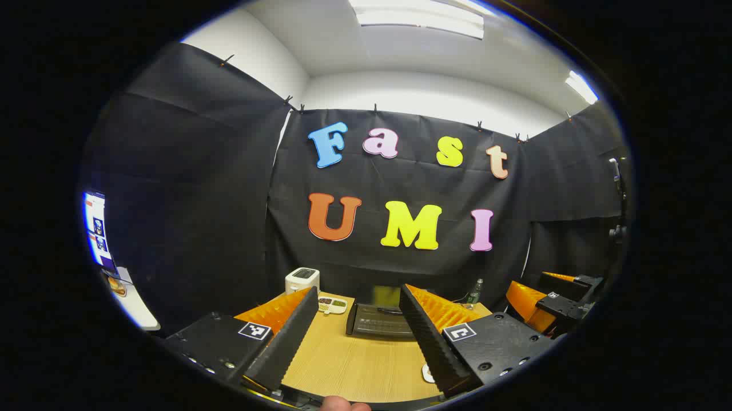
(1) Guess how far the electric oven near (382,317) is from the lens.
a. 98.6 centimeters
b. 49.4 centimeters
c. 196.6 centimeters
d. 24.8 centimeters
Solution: b. 49.4 centimeters
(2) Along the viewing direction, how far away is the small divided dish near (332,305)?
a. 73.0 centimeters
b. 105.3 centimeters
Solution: a. 73.0 centimeters
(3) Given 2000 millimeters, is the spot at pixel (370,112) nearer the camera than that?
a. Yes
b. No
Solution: a. Yes
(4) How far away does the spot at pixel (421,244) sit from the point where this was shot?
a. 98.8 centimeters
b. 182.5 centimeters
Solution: a. 98.8 centimeters
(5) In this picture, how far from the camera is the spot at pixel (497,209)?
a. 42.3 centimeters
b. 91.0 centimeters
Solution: b. 91.0 centimeters
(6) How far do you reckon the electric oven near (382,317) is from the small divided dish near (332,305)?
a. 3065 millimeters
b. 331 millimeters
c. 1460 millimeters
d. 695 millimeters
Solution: b. 331 millimeters
